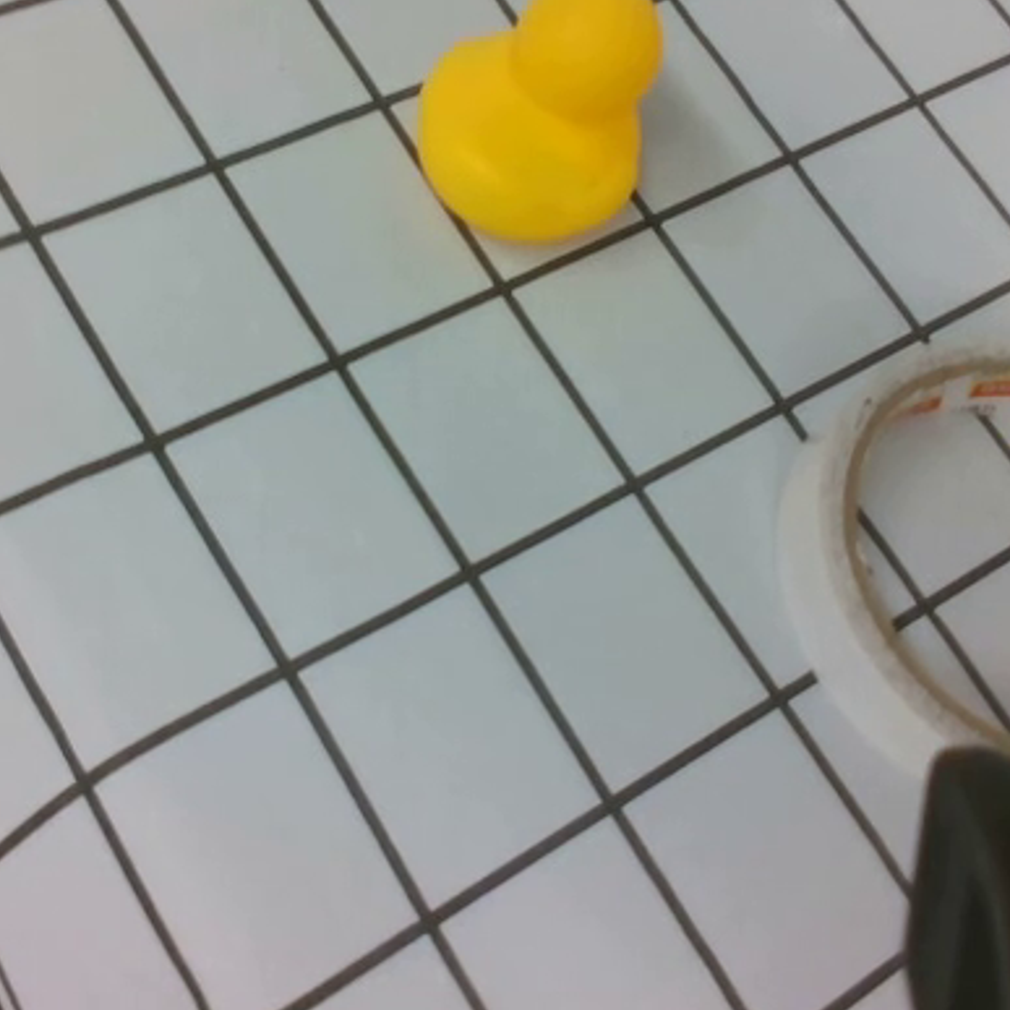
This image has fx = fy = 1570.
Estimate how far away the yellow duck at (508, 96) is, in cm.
31.5
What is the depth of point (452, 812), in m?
0.276
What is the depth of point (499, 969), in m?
0.267
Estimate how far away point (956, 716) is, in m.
0.289
